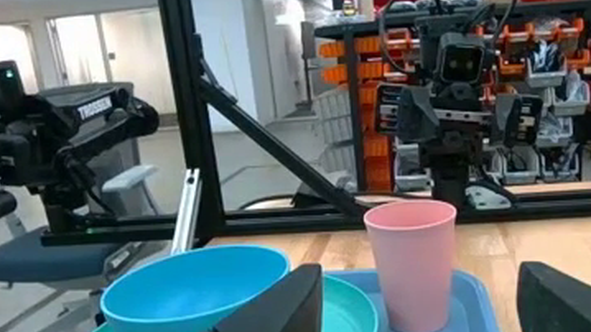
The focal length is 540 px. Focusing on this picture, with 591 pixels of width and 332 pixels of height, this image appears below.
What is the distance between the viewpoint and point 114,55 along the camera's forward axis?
5.434m

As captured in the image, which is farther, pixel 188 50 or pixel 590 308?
pixel 188 50

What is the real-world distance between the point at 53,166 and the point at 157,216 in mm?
166

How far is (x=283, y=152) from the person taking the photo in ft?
2.565

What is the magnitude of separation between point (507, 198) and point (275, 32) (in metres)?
4.826

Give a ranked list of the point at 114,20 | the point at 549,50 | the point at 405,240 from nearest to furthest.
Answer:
the point at 405,240, the point at 549,50, the point at 114,20

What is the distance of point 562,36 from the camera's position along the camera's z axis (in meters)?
2.032

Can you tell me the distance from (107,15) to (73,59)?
1.819ft

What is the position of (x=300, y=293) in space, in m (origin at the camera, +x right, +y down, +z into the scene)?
(0.001, 0.021, 0.088)

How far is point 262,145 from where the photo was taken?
784 mm

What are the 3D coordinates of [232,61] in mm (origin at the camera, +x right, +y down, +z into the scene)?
(-578, -1001, 5315)

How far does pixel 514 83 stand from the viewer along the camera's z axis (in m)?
2.170

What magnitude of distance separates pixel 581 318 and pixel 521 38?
2264 mm

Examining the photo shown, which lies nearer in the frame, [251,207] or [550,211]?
[550,211]

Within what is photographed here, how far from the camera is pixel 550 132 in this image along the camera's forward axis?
2.167m

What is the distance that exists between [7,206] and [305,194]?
0.412 metres

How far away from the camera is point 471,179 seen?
755mm

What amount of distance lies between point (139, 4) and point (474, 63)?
5.251 metres

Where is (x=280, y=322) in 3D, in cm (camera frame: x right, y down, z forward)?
(-0.2, 2.2, 7.6)

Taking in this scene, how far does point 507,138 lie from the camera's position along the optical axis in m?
0.543

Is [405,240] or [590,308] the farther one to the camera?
[405,240]

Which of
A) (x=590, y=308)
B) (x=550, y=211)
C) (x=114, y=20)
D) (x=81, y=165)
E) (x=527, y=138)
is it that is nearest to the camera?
(x=590, y=308)

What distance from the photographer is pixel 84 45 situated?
5.465 meters
